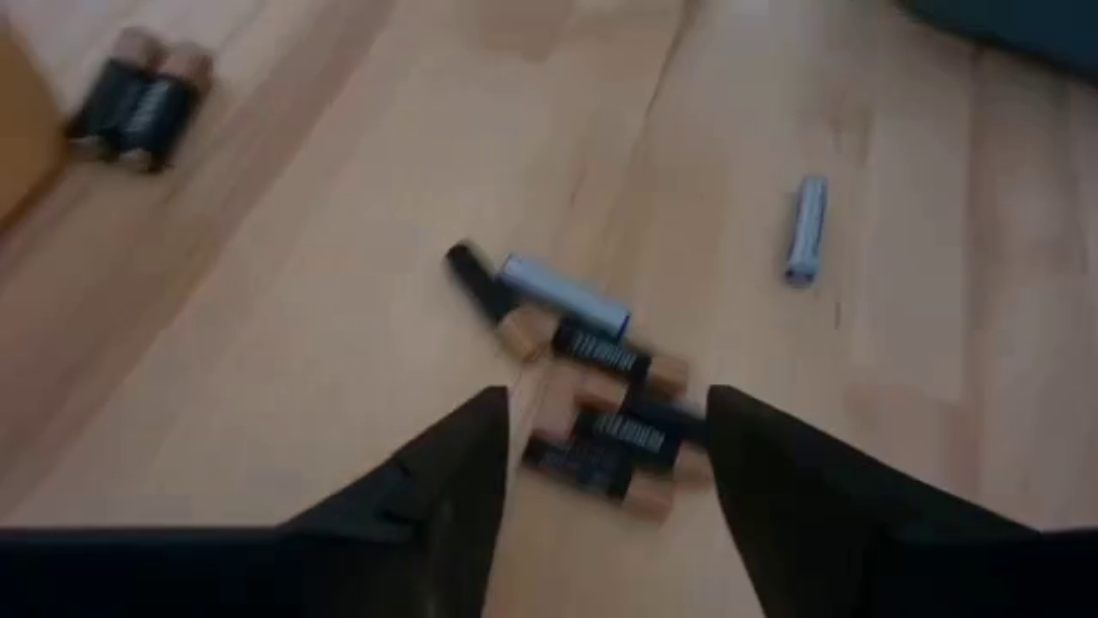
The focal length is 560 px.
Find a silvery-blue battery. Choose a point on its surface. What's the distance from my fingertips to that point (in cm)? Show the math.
Where the fingertips would meet: at (604, 411), depth ≈ 11.0 cm
Silvery-blue battery: at (527, 275), depth ≈ 17.2 cm
Forward = object depth - fingertip depth = 17.2 - 11.0 = 6.2 cm
Right of the fingertips ≈ -1.8 cm
Down from the fingertips ≈ -3.1 cm
Straight-line distance = √(forward² + right² + down²) = √(6.2² + (-1.8)² + (-3.1)²) = 7.2 cm
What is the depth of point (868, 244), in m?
0.21
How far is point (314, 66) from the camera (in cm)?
21.0
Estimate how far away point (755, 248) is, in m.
0.20
